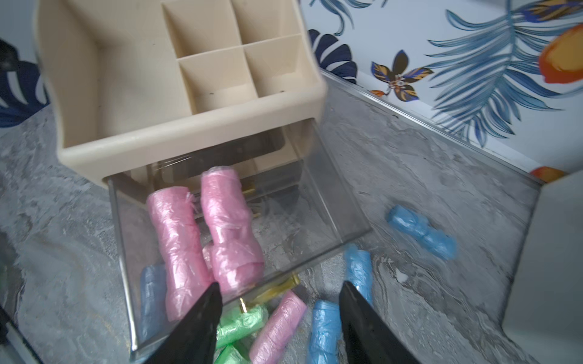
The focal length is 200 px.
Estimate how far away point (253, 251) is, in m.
0.178
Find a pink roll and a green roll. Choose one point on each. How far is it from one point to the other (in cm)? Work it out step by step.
Pink roll: at (268, 348), depth ≈ 28.0 cm
Green roll: at (247, 322), depth ≈ 28.9 cm
Gap in the image plane ≈ 3.9 cm
Depth gap = 28.9 − 28.0 = 0.9 cm
Total distance = √(gap in the image plane² + depth gap²) = √(3.9² + 0.9²) = 4.0 cm
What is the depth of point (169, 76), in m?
0.200
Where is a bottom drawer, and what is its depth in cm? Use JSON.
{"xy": [308, 217], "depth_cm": 38.4}
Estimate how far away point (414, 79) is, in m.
0.475
